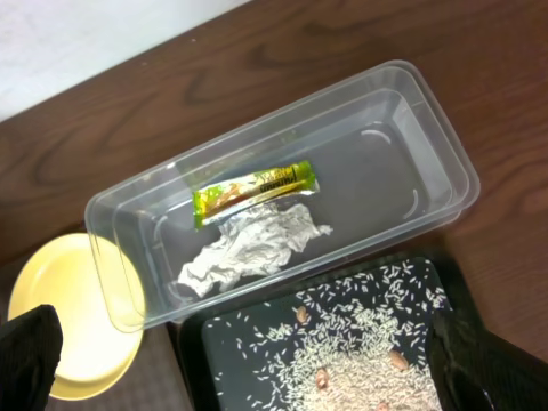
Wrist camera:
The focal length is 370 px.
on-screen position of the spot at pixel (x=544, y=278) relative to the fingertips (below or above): Above.
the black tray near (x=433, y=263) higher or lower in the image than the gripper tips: Higher.
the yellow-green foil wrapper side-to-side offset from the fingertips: Left: 0.01 m.
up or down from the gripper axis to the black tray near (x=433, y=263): Down.
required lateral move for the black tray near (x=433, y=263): Right.
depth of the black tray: 0.35 m.
